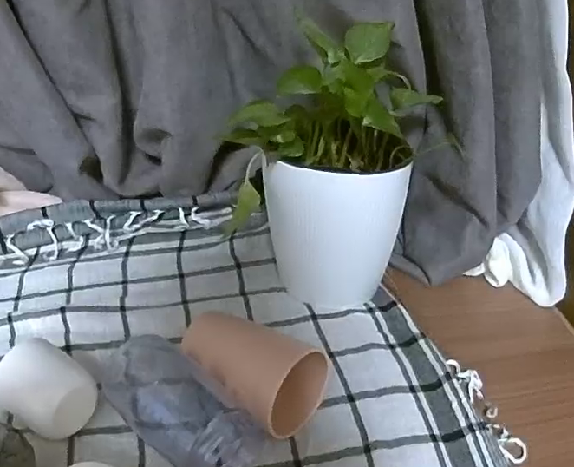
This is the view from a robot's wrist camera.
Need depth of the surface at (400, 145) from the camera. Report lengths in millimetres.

474 millimetres.

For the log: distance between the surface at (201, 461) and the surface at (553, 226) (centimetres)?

My estimate is 45.1 centimetres.

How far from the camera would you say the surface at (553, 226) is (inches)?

Around 21.4 inches.

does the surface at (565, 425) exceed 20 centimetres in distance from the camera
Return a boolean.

True

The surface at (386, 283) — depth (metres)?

Estimated at 0.580 metres.

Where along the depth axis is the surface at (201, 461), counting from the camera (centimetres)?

It's roughly 31.5 centimetres from the lens.

